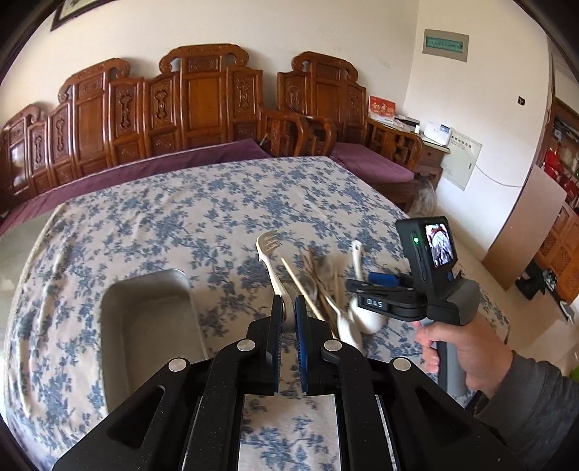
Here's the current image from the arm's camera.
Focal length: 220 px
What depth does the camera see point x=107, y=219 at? about 0.389 meters
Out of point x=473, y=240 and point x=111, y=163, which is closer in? point x=111, y=163
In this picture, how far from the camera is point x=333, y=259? about 0.375 meters
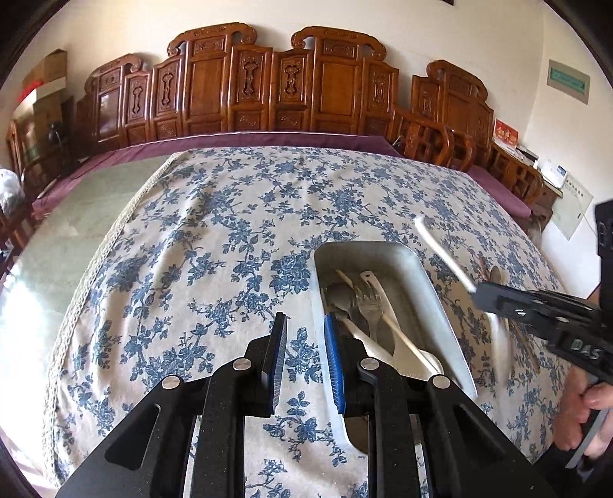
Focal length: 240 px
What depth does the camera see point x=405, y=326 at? about 0.245 meters
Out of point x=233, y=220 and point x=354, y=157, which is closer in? point x=233, y=220
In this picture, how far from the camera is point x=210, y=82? about 0.921 meters
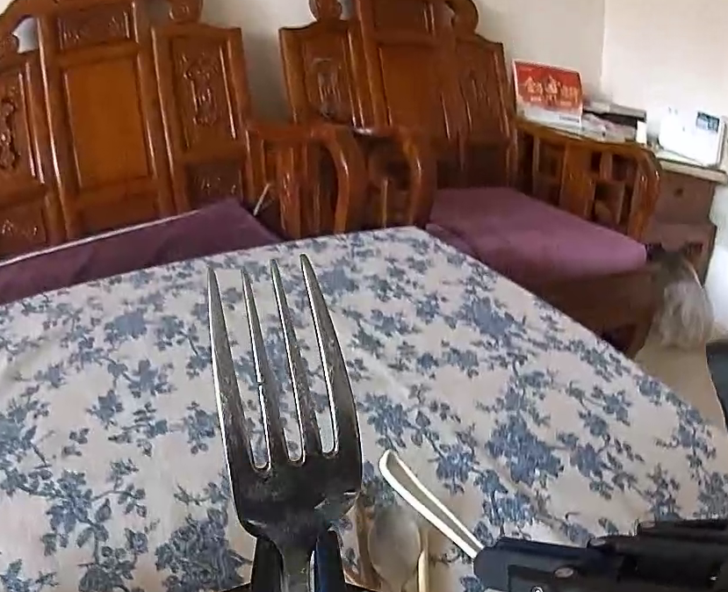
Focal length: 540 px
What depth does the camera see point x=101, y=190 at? about 1.146 meters
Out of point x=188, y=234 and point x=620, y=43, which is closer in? point x=188, y=234
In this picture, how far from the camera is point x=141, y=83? about 1.148 meters
